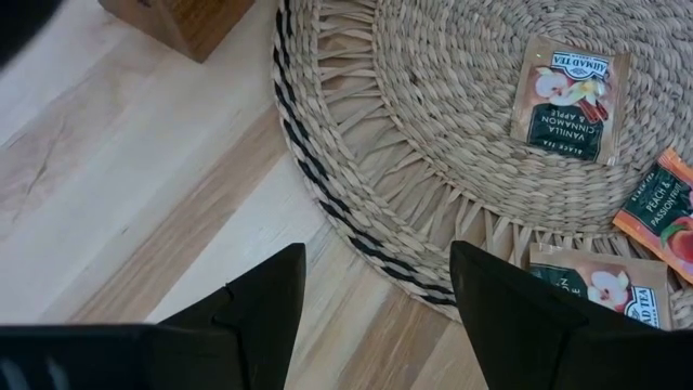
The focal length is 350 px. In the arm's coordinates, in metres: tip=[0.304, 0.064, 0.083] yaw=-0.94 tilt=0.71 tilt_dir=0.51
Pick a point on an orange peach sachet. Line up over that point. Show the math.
Orange peach sachet: pixel (653, 218)
Going straight down, the gripper lands at: (352, 288)
Error right in the picture ~ 0.175 m
Error up in the picture ~ 0.037 m
Picture right, in the arm's axes = (cos(yaw), sin(yaw)) = (cos(-0.94), sin(-0.94)) = (0.590, -0.808)
Picture up, in the arm's axes = (-sin(yaw), cos(yaw)) = (0.808, 0.590)
Move = error right * picture right + error up * picture up = 0.175 * (0.590, -0.808) + 0.037 * (0.808, 0.590) = (0.133, -0.120) m
Goal = tip + move = (0.304, 0.064) + (0.133, -0.120) = (0.437, -0.056) m
Length of the move = sqrt(0.133**2 + (-0.120)**2) = 0.179 m
Lined up before moving (within 0.02 m)? 0.179 >= 0.02, so no
